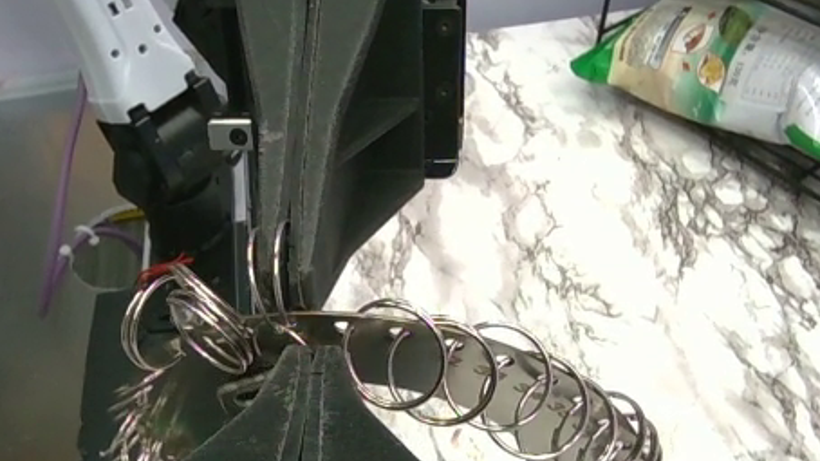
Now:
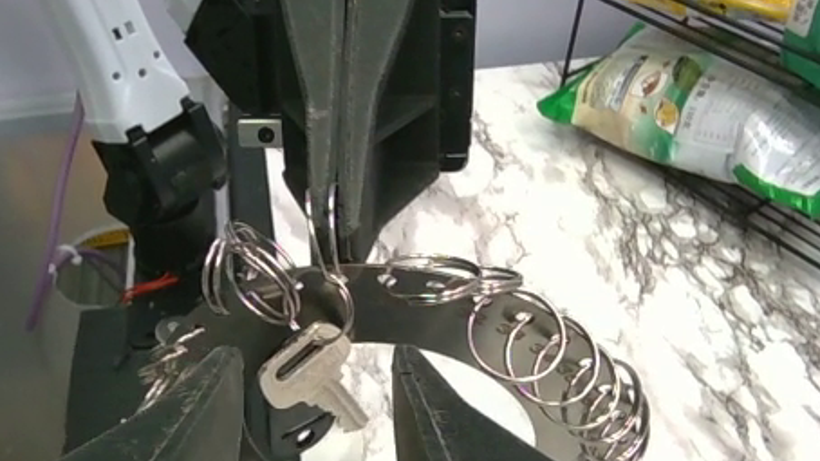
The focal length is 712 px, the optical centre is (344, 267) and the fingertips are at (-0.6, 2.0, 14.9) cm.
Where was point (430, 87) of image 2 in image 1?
[413, 88]
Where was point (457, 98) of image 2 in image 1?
[444, 98]
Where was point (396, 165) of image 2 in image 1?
[377, 174]
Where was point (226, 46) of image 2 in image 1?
[212, 26]
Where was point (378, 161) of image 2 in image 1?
[349, 179]
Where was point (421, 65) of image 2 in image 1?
[402, 65]
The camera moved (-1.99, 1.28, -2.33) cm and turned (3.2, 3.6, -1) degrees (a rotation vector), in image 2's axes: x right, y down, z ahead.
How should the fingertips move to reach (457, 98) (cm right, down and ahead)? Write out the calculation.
Same point in image 1: (444, 98)
Lens distortion: small
With the camera's turn undone = (444, 98) rotated by (-3.2, -3.6, 1) degrees = (400, 142)
Disparity in x = 400 - 457 = -57 px
Pixels from centre = 400 - 344 = 56 px
Depth = (focal length × move right - pixels from centre × move ahead) / disparity = (712 × (-1.99) - 56 × (-2.33)) / (-57) = (-1416.88 - (-130.48)) / (-57) = -1286.4 / (-57) = 22.6 cm
Right of the camera = (x - centre x) × depth / focal length = (457 - 344) × 22.6 / 712 = 3.6 cm
Down from the camera = (y - centre y) × depth / focal length = (98 - 267) × 22.6 / 712 = -5.4 cm
From the fingertips = (right, down, depth) - fingertips = (3.6, -5.4, 22.6) - (-0.6, 2.0, 14.9) = (4.2, -7.4, 7.7) cm
Is that point where the fingertips would close? no
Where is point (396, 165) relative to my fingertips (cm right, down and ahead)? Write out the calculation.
Same point in image 1: (377, 174)
Lens distortion: small
With the camera's turn undone = (377, 174) rotated by (-3.2, -3.6, 1) degrees = (333, 214)
Disparity in x = 333 - 396 = -63 px
Pixels from centre = 333 - 344 = -11 px
Depth = (focal length × move right - pixels from centre × move ahead) / disparity = (712 × (-1.99) - (-11) × (-2.33)) / (-63) = (-1416.88 - 25.63) / (-63) = -1442.51 / (-63) = 22.9 cm
Right of the camera = (x - centre x) × depth / focal length = (396 - 344) × 22.9 / 712 = 1.7 cm
Down from the camera = (y - centre y) × depth / focal length = (165 - 267) × 22.9 / 712 = -3.3 cm
From the fingertips = (right, down, depth) - fingertips = (1.7, -3.3, 22.9) - (-0.6, 2.0, 14.9) = (2.3, -5.3, 8.0) cm
Is that point where the fingertips would close? no
